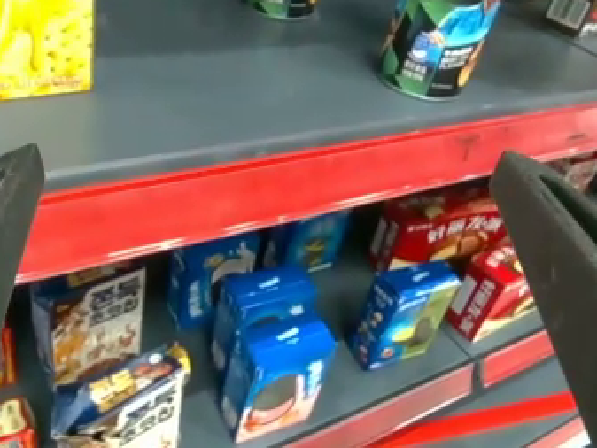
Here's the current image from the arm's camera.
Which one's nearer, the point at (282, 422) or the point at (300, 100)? the point at (300, 100)
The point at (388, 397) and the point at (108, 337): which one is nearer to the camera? the point at (108, 337)
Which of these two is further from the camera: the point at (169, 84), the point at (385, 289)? the point at (385, 289)
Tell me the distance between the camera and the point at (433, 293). around 28.0in
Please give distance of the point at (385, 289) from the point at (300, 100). around 15.4in
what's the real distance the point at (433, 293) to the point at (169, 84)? around 18.3in
